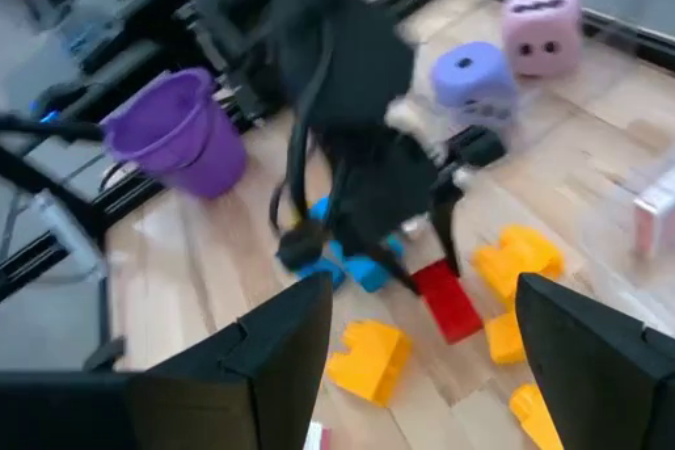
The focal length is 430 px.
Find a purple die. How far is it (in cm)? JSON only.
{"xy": [473, 84], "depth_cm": 44.5}
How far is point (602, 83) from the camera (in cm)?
48.7
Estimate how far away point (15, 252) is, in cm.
72.7
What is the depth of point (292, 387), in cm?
7.7
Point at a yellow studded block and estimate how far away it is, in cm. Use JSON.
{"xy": [363, 370], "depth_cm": 36.5}
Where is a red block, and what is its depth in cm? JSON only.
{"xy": [442, 291], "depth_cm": 34.4}
